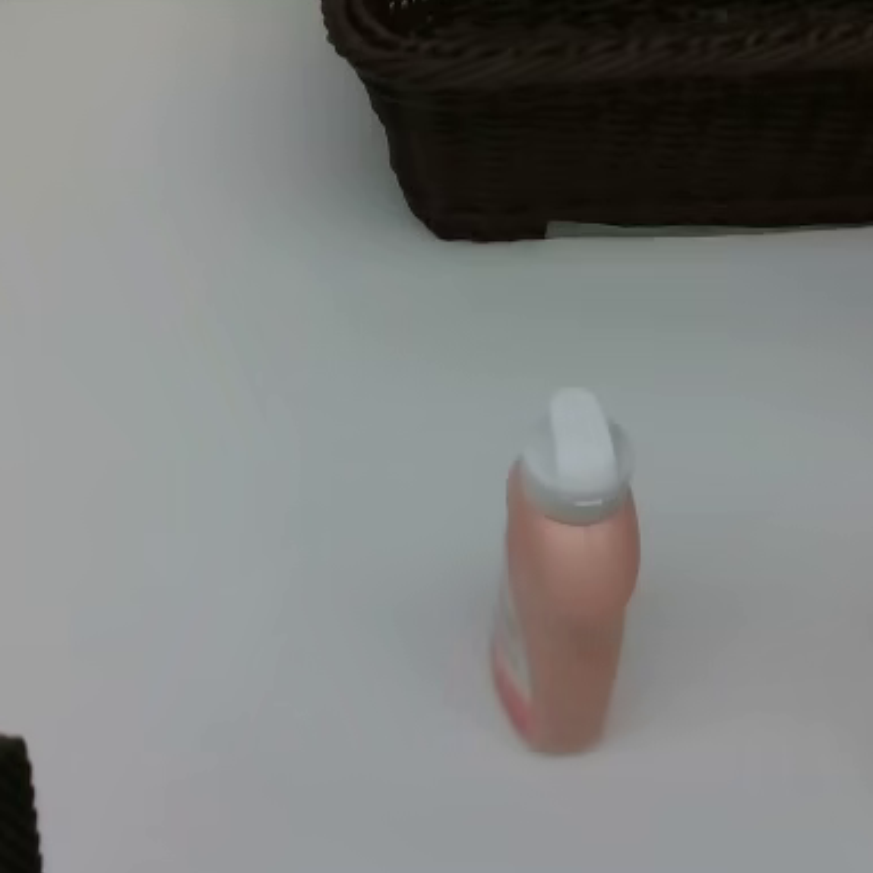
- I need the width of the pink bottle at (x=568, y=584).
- 3.4 cm
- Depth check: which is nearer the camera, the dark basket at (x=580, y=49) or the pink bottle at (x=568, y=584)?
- the pink bottle
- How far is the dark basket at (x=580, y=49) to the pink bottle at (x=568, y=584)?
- 19.7 cm
